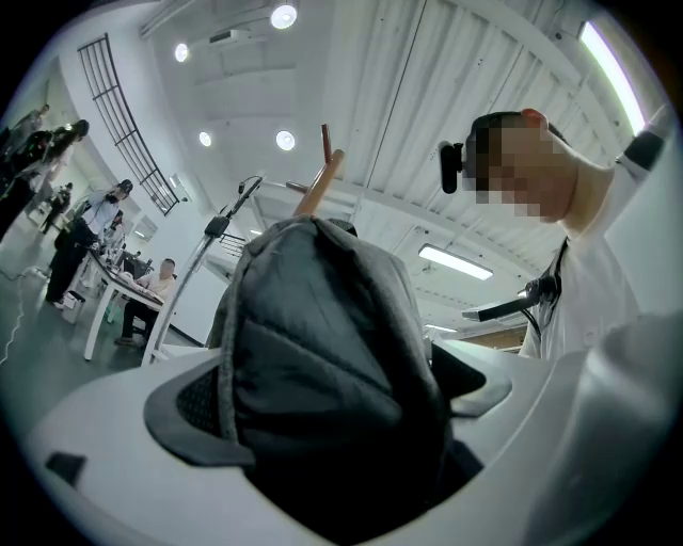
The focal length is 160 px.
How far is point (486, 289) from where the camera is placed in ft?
8.863

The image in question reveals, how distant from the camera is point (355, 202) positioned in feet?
2.552

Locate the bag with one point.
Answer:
[321,353]

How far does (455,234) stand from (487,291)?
225.3 cm

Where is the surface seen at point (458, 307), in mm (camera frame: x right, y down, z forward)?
(3073, 933, 3622)

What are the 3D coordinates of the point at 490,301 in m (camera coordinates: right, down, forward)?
(3.635, 0.711, 3.056)

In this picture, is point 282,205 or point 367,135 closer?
point 282,205

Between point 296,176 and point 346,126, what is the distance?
87.9cm

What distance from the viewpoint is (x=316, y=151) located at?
1.441 m

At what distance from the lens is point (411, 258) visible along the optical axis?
2.636 metres

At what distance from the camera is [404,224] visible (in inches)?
79.82

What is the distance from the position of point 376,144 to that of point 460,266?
179.7 centimetres

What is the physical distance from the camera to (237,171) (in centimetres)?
189.4

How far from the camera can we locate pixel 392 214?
1737 millimetres

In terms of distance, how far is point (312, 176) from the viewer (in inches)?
67.97

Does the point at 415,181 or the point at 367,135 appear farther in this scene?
the point at 415,181

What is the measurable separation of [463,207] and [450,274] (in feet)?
5.053
